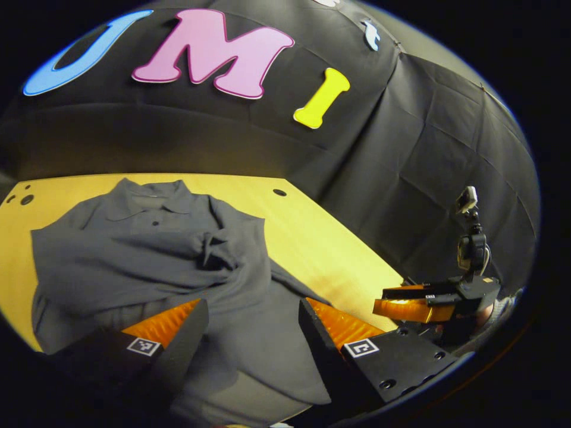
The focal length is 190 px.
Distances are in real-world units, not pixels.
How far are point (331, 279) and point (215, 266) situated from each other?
246 mm

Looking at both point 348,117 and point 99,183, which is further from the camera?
point 348,117

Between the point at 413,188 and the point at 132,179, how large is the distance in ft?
3.491

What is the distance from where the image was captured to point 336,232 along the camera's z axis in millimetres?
604

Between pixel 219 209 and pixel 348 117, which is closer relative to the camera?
pixel 219 209

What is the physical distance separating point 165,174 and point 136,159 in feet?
0.374

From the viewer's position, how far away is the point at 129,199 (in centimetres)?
34.4

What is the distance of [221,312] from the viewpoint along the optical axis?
22.6cm

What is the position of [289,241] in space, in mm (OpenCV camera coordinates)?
(12, 75, 460)

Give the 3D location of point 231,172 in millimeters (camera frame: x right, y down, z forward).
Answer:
(-190, -174, 652)

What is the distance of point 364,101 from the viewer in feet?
2.097

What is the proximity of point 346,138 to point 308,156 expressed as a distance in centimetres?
20.6

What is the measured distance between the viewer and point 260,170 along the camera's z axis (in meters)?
0.720

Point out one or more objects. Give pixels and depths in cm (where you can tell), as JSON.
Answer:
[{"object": "wooden table", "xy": [339, 261], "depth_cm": 45.5}, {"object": "grey garment", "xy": [232, 321]}]

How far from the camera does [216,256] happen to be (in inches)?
10.64

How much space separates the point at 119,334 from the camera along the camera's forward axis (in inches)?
1.85

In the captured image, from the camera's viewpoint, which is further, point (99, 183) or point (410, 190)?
point (410, 190)

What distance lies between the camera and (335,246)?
1.704ft
